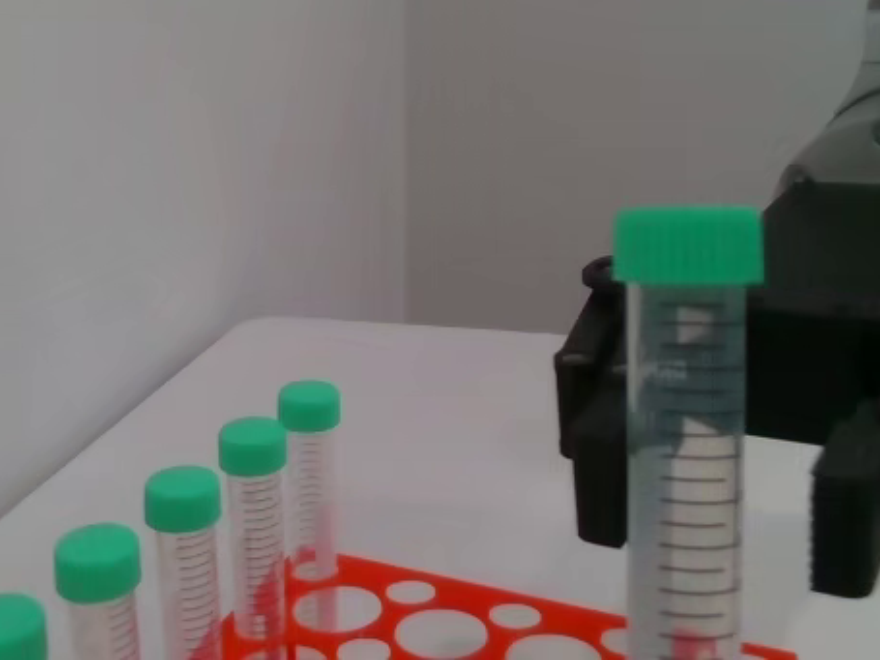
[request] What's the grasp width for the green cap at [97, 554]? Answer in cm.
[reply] ~1.9 centimetres.
